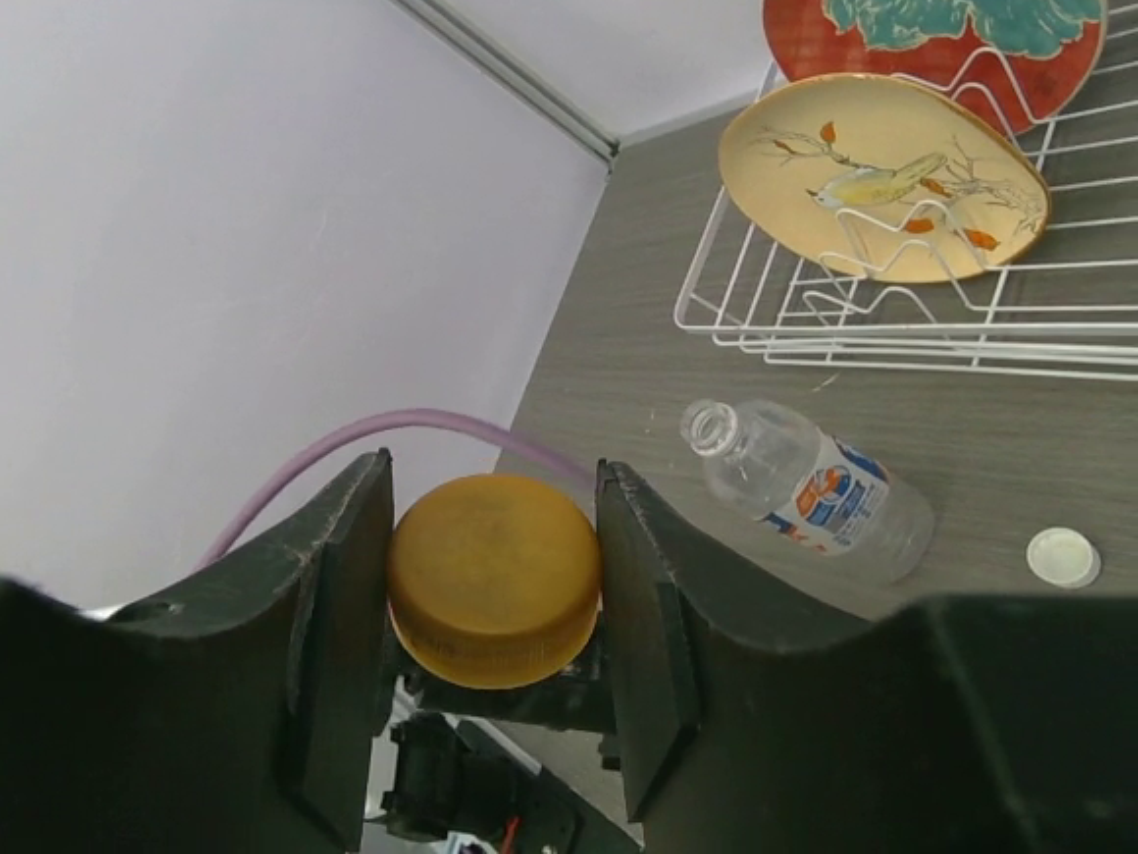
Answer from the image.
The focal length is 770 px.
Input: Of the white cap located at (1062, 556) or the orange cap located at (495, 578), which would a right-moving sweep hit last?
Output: The white cap
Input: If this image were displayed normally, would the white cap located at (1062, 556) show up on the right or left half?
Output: Right
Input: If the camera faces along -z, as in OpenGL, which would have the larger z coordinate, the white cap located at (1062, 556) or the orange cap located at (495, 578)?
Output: The orange cap
